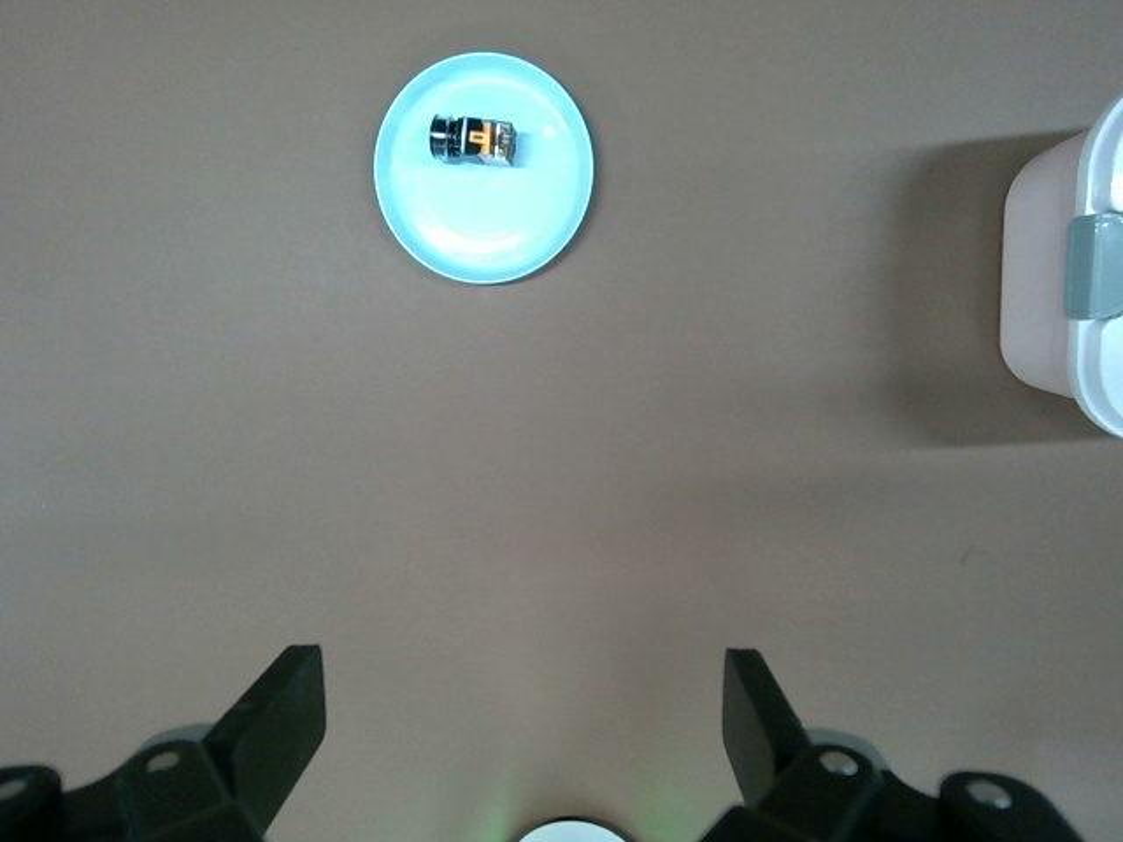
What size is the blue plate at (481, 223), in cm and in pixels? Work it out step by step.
True size ≈ 18.6 cm
Opposite edges: (483, 53), (483, 283)
Apparent size = 283 - 53 = 230 px
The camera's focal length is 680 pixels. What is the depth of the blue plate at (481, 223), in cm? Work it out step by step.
Distance from the camera = focal length × true size / apparent size = 680 × 18.6 / 230 = 55.0 cm
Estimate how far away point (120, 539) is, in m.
0.67
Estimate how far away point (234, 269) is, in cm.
61.2
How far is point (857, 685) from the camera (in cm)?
64.5
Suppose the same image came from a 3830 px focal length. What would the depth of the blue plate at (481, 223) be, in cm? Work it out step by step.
Distance from the camera = focal length × true size / apparent size = 3830 × 18.6 / 230 = 309.7 cm
